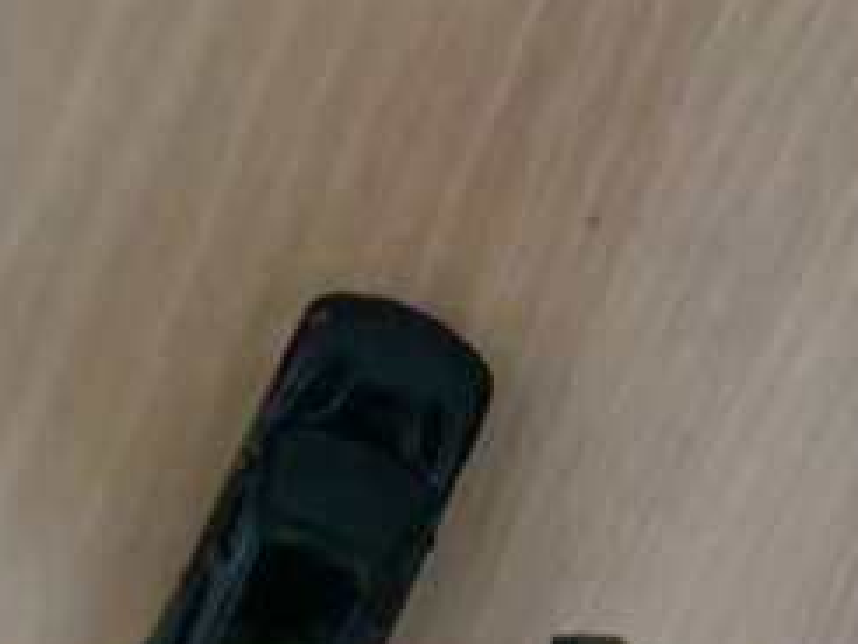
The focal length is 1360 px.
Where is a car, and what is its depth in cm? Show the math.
Location: (309, 551)
Endpoints: (212, 512), (405, 603)
Apparent span = sqrt((405 - 212)^2 + (603 - 512)^2) = 213 px
Actual span ≈ 3.0 cm
Depth = focal length * actual span / apparent span = 1360 * 3.0 / 213 = 19.2 cm
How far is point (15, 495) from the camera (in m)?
0.206
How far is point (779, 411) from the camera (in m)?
0.218
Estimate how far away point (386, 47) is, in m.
0.211
